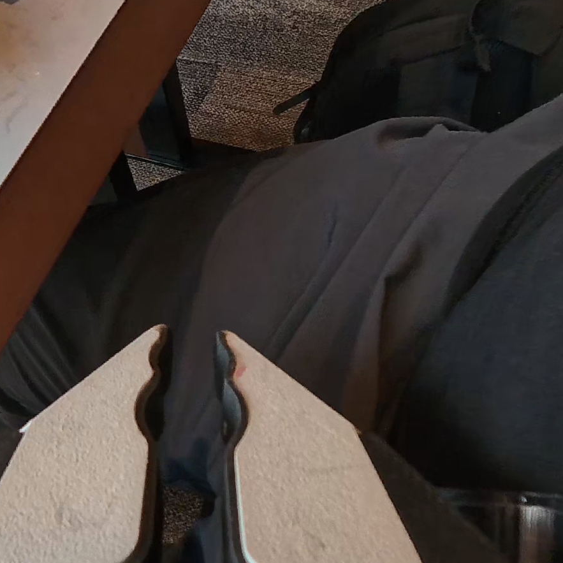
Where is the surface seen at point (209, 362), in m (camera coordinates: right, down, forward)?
(-0.034, 0.038, 0.224)

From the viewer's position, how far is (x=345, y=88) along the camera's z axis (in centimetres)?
56.6

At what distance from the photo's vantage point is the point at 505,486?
0.12 m

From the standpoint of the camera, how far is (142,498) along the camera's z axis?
2.89 inches

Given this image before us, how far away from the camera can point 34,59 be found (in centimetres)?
14.5

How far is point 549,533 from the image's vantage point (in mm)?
101

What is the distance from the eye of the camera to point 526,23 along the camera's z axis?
1.676ft

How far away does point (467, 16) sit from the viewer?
50.9cm

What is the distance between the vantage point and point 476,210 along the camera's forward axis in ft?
0.68

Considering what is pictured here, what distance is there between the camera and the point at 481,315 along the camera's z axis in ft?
0.50
